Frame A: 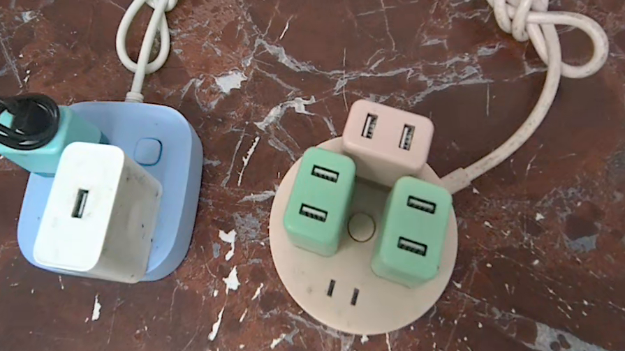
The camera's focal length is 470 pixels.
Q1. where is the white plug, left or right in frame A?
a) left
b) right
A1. a)

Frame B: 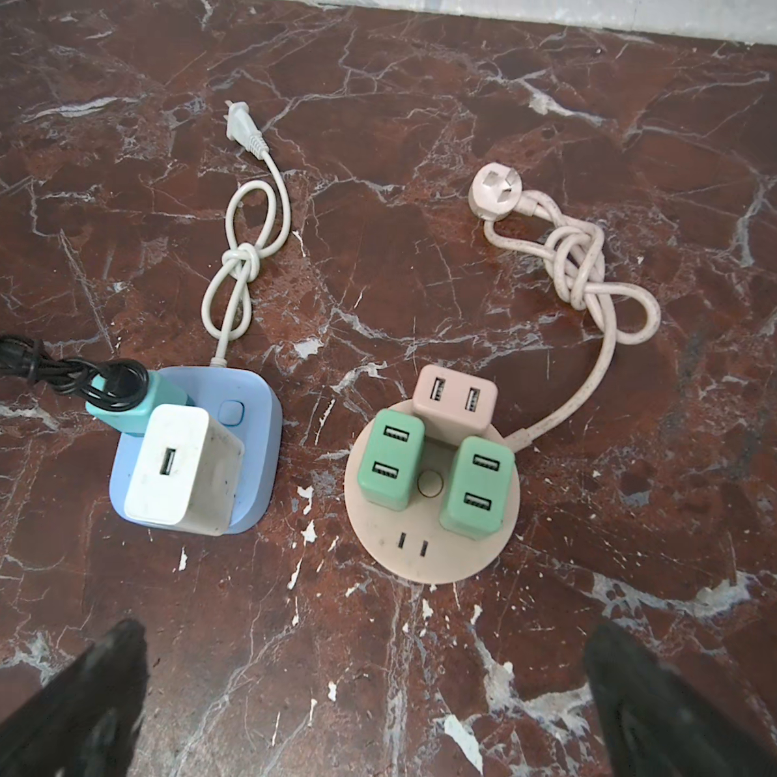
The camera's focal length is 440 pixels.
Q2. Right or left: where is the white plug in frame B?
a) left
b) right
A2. a)

